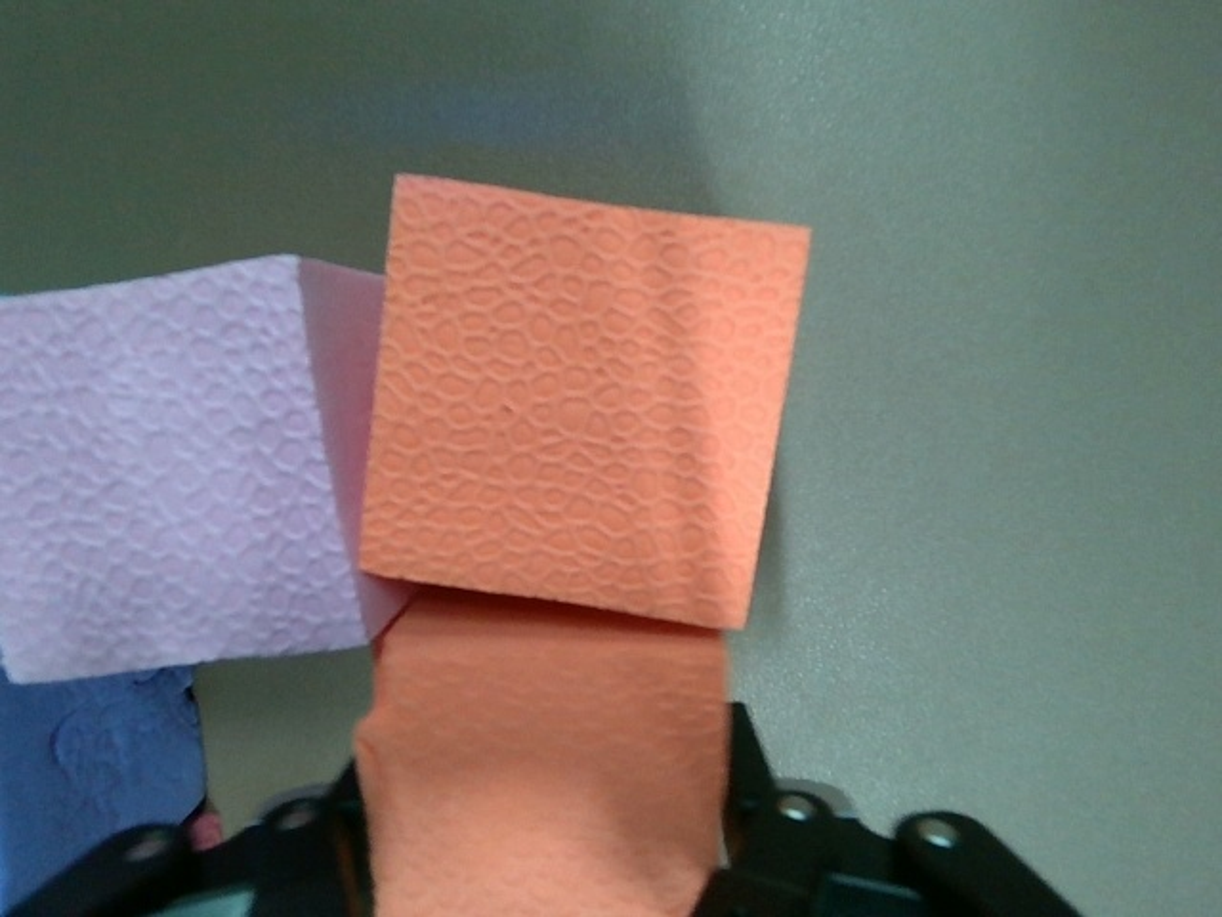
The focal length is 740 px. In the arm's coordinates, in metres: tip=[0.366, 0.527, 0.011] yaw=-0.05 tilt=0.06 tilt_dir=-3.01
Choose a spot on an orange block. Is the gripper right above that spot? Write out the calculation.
Orange block: at (545, 765)
Spot straight below the gripper: (567, 730)
Gap right in the picture ≈ 0.003 m
Gap up in the picture ≈ 0.018 m (measured in the arm's xy plane; from this camera angle, the point appears below the landing spot)
Picture right, in the arm's axes = (cos(yaw), sin(yaw)) = (cos(-0.05), sin(-0.05)) = (0.999, -0.050)
Picture up, in the arm's axes = (-sin(yaw), cos(yaw)) = (0.050, 0.999)
Move = gap right * picture right + gap up * picture up = 0.003 * (0.999, -0.050) + 0.018 * (0.050, 0.999) = (0.004, 0.018) m
New position = tip + move = (0.366, 0.527) + (0.004, 0.018) = (0.370, 0.545) m
Length of the move = sqrt(0.004^2 + 0.018^2) = 0.018 m
Lined up (within 0.02 m)? 0.018 < 0.02, so yes
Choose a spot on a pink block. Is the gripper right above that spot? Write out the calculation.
Pink block: at (172, 469)
Spot straight below the gripper: (567, 730)
Gap right in the picture ≈ -0.050 m
Gap up in the picture ≈ 0.066 m
Picture right, in the arm's axes = (cos(yaw), sin(yaw)) = (cos(-0.05), sin(-0.05)) = (0.999, -0.050)
Picture up, in the arm's axes = (-sin(yaw), cos(yaw)) = (0.050, 0.999)
Move = gap right * picture right + gap up * picture up = -0.050 * (0.999, -0.050) + 0.066 * (0.050, 0.999) = (-0.047, 0.068) m
New position = tip + move = (0.366, 0.527) + (-0.047, 0.068) = (0.319, 0.595) m
Length of the move = sqrt((-0.047)^2 + 0.068^2) = 0.083 m
Lined up (within 0.02 m)? 0.083 >= 0.02, so no
